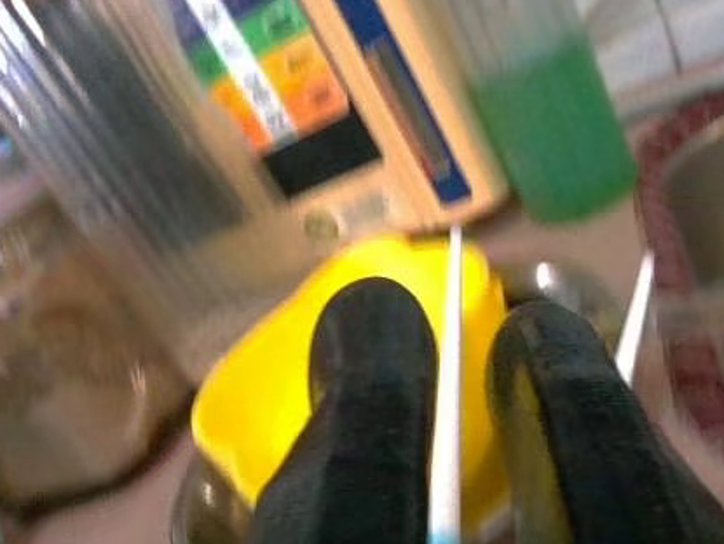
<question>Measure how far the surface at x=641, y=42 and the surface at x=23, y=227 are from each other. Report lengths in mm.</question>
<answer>388 mm.</answer>
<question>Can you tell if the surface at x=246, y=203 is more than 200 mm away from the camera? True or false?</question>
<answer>True.</answer>
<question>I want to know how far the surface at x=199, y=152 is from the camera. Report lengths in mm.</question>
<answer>339 mm.</answer>
